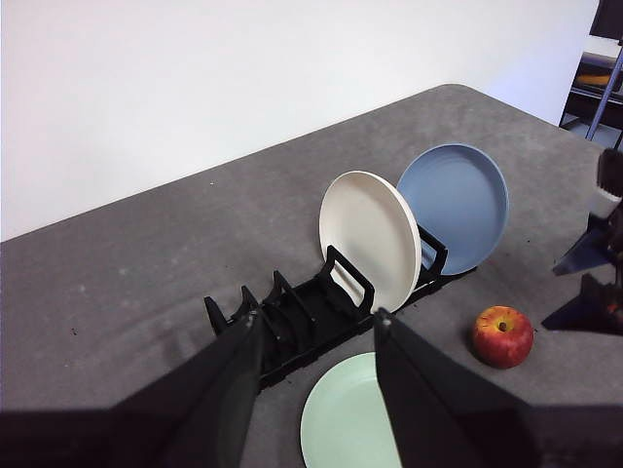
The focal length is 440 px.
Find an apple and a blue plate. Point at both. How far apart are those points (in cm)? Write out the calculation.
Apple: at (502, 333), depth: about 55.1 cm
Blue plate: at (453, 187), depth: about 67.8 cm
Offset across the image: about 19.6 cm
Depth offset = 67.8 - 55.1 = 12.7 cm
Total distance = sqrt(offset across the image^2 + depth offset^2) = sqrt(19.6^2 + 12.7^2) = 23.4 cm
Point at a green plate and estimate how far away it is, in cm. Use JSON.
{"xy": [345, 421], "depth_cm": 53.0}
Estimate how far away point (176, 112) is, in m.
0.84
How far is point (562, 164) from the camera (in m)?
0.89
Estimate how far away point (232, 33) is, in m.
0.81
